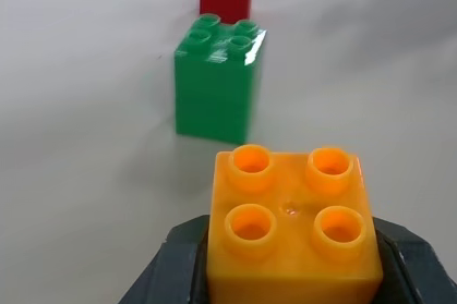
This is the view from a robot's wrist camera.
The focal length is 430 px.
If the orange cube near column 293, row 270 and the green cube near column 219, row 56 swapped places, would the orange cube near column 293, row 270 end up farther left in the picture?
yes
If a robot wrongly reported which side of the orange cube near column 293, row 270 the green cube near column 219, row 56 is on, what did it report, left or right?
right
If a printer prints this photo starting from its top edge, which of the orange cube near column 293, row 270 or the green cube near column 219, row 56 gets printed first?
the green cube
